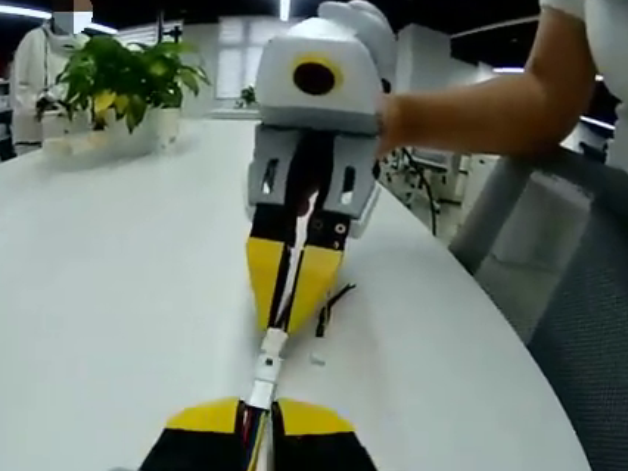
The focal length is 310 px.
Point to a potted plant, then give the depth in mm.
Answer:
(120, 81), 515 mm

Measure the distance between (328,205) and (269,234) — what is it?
3.6 cm

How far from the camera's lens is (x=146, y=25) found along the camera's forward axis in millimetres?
3929

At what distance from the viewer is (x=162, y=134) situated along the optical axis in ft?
2.111

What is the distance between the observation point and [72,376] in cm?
12.1

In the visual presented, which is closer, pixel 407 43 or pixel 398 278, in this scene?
pixel 398 278

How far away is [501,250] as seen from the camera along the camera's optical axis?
0.309m

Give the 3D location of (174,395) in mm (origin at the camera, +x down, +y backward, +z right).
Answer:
(81, -131, -68)

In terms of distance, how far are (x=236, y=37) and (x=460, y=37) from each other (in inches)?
150.35

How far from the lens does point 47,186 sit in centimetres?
41.5

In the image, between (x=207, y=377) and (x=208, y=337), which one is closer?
(x=207, y=377)

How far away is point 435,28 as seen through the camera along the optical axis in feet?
13.431

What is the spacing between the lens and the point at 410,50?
428.4 cm

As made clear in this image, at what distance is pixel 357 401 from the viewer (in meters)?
0.147

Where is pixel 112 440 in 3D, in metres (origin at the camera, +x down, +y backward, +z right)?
(0.094, -0.097, -0.088)

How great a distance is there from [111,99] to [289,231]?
582 millimetres

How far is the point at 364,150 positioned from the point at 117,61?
63.6cm

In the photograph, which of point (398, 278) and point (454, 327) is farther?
point (398, 278)
